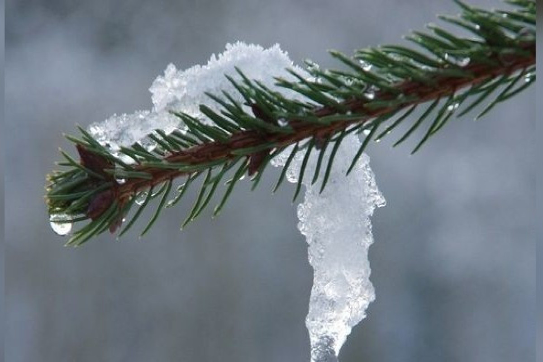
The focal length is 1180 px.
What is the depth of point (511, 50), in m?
0.26
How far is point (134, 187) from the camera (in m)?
0.29
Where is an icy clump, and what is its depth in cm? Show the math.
Location: (194, 92)
Edge pixels: (95, 136), (285, 54)
Size in pixels = √((285 - 95)² + (136 - 54)²) = 207 px
Real size ≈ 5.2 cm
Depth = focal length × real size / size in pixels = 1180 × 5.2 / 207 = 29.6 cm
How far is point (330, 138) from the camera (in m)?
0.28
